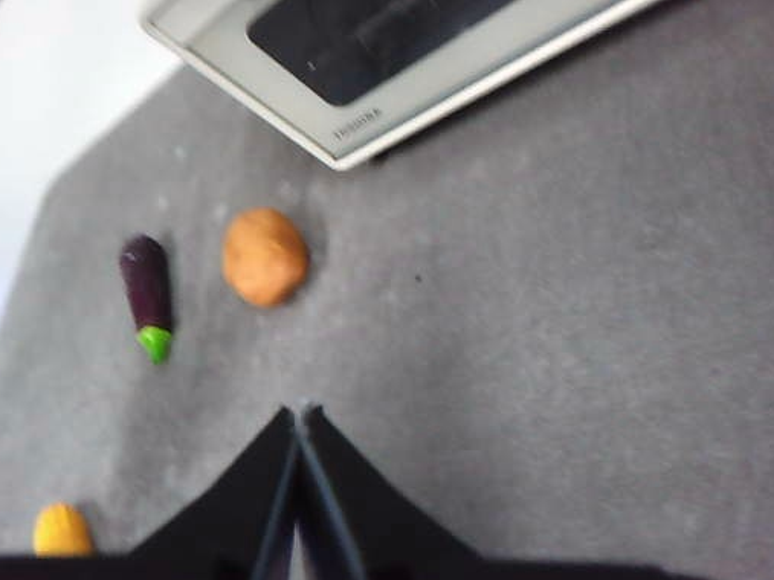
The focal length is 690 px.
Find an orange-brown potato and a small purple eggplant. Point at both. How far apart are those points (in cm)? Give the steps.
Orange-brown potato: at (266, 255), depth ~ 49.1 cm
Small purple eggplant: at (148, 293), depth ~ 64.3 cm
Difference across the image ~ 12.2 cm
Depth difference = 64.3 - 49.1 = 15.2 cm
Distance = sqrt(difference across the image**2 + depth difference**2) = sqrt(12.2**2 + 15.2**2) = 19.5 cm
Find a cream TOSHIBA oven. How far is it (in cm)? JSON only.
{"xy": [446, 17], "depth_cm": 38.7}
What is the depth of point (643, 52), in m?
0.381
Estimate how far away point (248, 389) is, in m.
0.512
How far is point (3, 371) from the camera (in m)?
0.906
